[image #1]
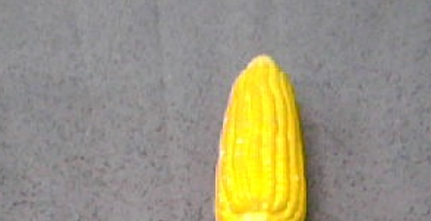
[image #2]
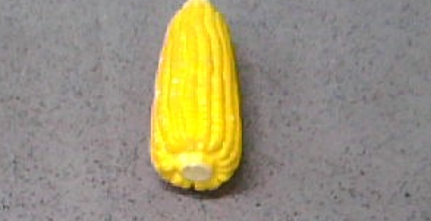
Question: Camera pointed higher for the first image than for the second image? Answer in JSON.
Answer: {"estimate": "yes"}

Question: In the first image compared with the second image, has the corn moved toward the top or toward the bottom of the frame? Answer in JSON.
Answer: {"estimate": "toward the bottom"}

